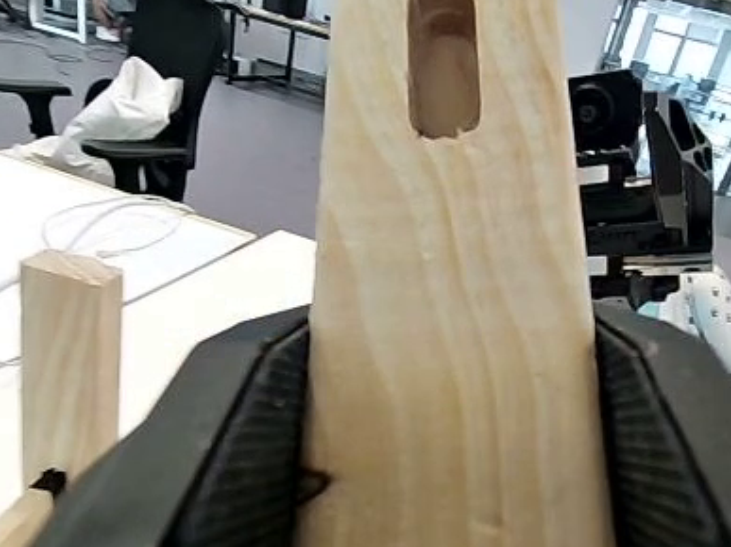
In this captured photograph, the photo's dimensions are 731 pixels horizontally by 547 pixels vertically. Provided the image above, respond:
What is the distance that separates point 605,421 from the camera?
2.88 inches

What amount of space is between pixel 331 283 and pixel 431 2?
0.05 m

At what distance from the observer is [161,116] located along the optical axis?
60.32 inches

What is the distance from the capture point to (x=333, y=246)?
0.09 metres

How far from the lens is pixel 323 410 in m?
0.08

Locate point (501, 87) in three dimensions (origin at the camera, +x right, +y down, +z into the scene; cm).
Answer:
(2.1, -2.9, 8.8)

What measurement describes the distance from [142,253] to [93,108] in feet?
2.99

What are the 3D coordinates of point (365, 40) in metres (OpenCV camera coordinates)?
(0.000, -0.038, 0.094)

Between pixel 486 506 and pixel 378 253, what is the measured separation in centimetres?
3.7

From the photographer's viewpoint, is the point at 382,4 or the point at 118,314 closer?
the point at 382,4

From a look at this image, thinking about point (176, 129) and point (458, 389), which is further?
point (176, 129)

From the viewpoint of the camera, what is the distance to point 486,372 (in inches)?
2.99

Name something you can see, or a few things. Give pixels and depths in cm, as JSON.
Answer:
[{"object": "loose leg", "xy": [456, 257], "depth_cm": 8.1}]

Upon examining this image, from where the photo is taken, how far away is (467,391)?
0.08 meters

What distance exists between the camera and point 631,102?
0.21 m

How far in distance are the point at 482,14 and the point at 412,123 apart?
0.02 metres

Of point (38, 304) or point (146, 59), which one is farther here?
point (146, 59)

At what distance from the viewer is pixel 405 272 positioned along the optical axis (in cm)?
8.2
